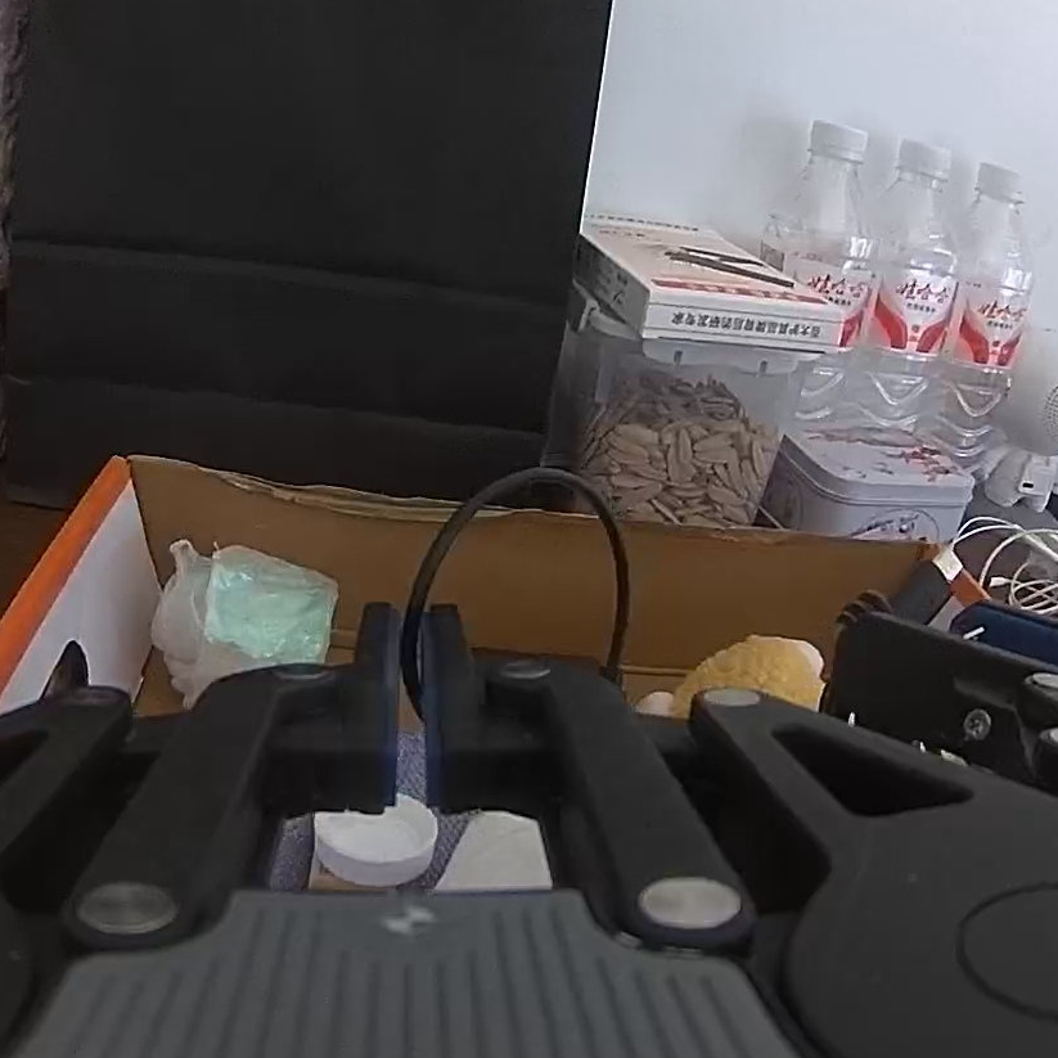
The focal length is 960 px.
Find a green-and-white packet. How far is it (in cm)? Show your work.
Location: (244, 600)
Edge pixels: (154, 611), (327, 652)
Size in the image = √((327 − 154)² + (652 − 611)²) = 178 px
Actual size ≈ 5.7 cm
Depth = focal length × actual size ÷ size in the image = 960 × 5.7 ÷ 178 = 30.7 cm
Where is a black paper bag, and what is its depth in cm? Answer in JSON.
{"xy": [309, 151], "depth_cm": 40.4}
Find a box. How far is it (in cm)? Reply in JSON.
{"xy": [546, 536], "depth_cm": 35.0}
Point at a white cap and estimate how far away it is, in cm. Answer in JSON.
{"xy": [377, 838], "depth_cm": 21.6}
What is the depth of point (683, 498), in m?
0.455
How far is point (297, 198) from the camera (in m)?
0.411
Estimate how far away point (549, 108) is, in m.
0.393
